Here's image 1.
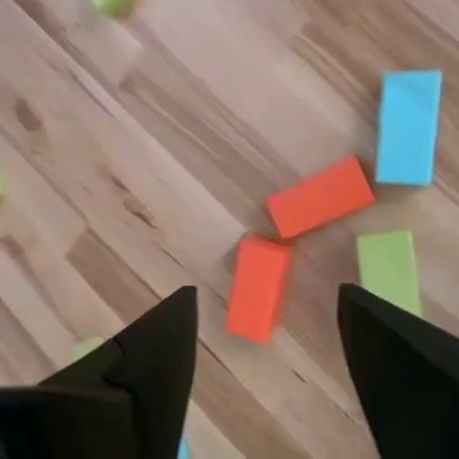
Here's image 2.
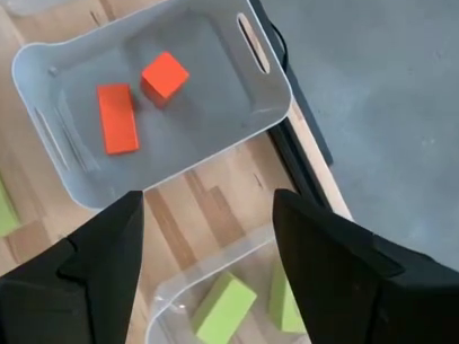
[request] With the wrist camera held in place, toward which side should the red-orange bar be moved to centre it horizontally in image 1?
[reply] Left
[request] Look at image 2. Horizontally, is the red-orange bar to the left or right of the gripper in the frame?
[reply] Left
